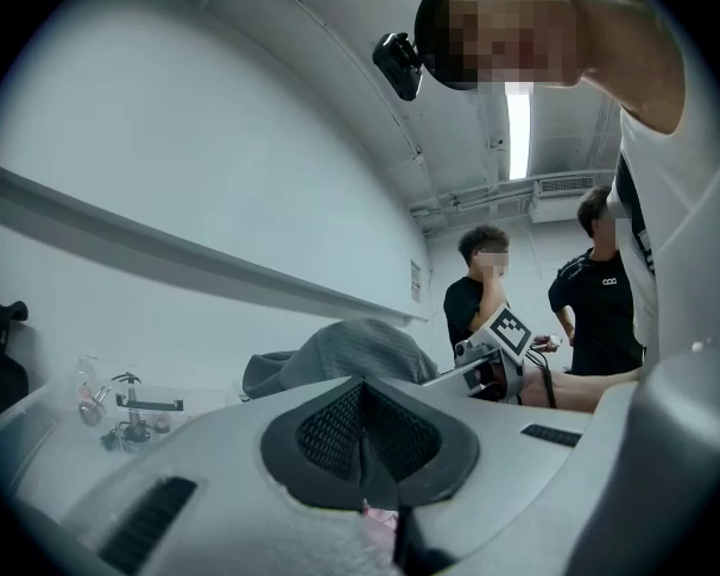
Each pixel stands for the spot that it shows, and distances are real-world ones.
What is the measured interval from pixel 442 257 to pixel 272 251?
8.833 ft

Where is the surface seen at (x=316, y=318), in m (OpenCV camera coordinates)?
(-0.285, 0.203, 1.154)

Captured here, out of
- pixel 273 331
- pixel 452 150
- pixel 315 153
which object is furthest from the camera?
pixel 452 150

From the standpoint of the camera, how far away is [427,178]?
182.3 centimetres

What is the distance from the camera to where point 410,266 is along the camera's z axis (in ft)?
7.313

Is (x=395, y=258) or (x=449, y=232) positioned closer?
(x=395, y=258)

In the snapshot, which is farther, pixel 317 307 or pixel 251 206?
pixel 317 307

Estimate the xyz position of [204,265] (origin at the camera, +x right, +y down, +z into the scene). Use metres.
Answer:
(-0.692, -0.102, 0.657)

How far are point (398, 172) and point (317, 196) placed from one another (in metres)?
1.382

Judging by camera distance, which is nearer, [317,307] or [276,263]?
[276,263]

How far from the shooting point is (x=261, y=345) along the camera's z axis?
84.6 cm

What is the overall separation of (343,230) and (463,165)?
1.854 metres

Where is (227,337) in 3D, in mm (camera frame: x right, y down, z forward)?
(-616, 231, 713)

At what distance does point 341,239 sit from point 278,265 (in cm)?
52.7

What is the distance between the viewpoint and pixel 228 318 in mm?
729

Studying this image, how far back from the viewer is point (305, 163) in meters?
0.993

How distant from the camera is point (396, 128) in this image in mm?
1408

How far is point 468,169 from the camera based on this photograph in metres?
1.811

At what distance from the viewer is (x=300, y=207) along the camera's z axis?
946 millimetres

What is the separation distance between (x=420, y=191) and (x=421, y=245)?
81.4cm

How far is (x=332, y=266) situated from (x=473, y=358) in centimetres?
98.9

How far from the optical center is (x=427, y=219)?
260.4 centimetres

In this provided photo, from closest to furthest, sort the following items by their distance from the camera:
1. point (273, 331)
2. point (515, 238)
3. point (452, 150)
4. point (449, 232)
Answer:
point (273, 331)
point (452, 150)
point (515, 238)
point (449, 232)
